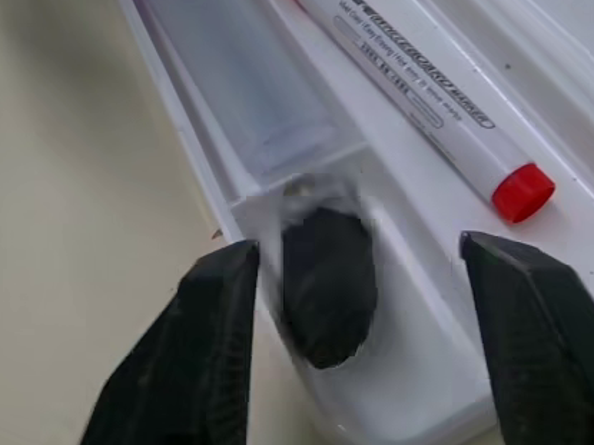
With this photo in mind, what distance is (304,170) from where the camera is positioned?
5.90 inches

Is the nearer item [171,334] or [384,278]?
[171,334]

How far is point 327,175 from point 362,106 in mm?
31

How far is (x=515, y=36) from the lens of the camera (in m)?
0.163

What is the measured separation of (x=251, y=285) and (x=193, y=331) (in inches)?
0.79

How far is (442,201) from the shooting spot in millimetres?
151

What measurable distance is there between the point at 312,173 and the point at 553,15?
8.5 cm

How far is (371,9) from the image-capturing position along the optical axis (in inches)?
6.81

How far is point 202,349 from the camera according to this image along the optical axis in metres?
0.070

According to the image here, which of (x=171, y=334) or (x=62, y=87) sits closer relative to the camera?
(x=171, y=334)

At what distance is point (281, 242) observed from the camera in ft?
0.441

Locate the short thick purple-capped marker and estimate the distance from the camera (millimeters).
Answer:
[222, 30], 167 millimeters

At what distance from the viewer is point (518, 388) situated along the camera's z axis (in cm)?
7.7

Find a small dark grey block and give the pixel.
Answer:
(328,284)

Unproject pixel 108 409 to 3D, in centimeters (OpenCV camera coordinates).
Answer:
(-2.1, 2.1, 6.6)

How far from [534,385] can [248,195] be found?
91mm

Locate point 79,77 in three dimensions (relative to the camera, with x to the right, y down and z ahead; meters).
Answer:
(-0.074, -0.049, 0.193)

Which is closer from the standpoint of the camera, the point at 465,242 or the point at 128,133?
the point at 465,242

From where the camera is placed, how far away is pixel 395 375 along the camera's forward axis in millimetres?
130
